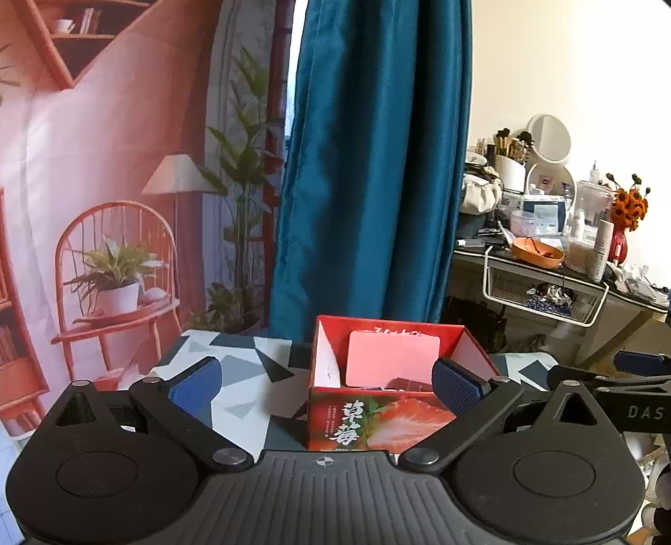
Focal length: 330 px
1. Depth reading at the spot at (x=407, y=168)? No need to be exact. Use a full sentence.
The estimated depth of the spot at (x=407, y=168) from the camera is 26 inches.
2. Please determine how far apart the spot at (x=252, y=100) and the spot at (x=472, y=287) are. No need to be exact. Use a full sentence.
The distance of the spot at (x=252, y=100) from the spot at (x=472, y=287) is about 45 inches.
3. If you measured straight from the spot at (x=490, y=200) to the spot at (x=185, y=271) with a ruler, what would you get? No need to be exact. Use a full sentence.
Going straight from the spot at (x=490, y=200) to the spot at (x=185, y=271) covers 38 inches.
4. Checking: how far is the spot at (x=490, y=200) from my camera right now? No need to be exact. Use a full sentence.
The depth of the spot at (x=490, y=200) is 31 inches.
5. Camera distance of the spot at (x=387, y=111)? No need to be exact. Use a full sentence.
The distance between the lens and the spot at (x=387, y=111) is 21 inches.
